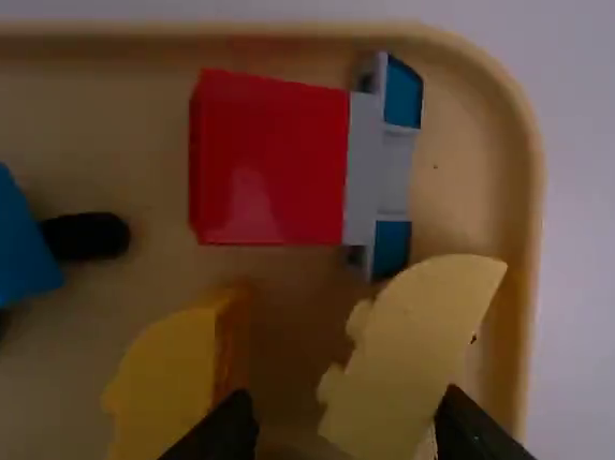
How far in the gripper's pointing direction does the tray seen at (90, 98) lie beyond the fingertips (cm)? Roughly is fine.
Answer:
4
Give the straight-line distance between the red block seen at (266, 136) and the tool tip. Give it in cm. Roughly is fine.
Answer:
6
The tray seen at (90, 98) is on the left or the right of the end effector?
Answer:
left
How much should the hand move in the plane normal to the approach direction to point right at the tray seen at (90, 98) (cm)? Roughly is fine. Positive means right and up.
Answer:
(-6, 6)
